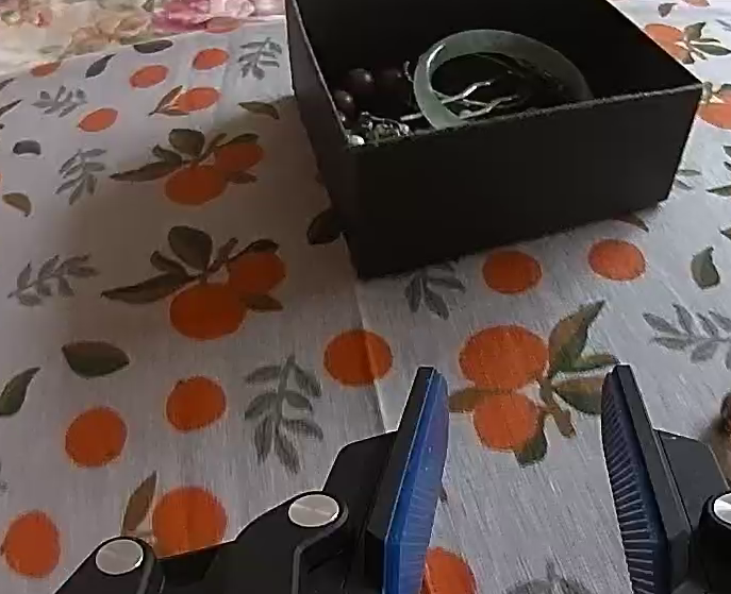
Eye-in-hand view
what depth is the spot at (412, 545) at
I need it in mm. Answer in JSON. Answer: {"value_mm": 84}
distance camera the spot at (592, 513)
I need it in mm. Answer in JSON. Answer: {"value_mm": 163}
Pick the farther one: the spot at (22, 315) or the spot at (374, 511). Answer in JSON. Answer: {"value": "spot at (22, 315)"}
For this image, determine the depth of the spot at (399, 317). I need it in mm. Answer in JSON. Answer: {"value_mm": 211}
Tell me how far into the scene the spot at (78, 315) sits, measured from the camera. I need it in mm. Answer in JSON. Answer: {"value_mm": 219}
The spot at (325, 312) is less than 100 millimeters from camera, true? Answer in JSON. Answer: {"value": false}
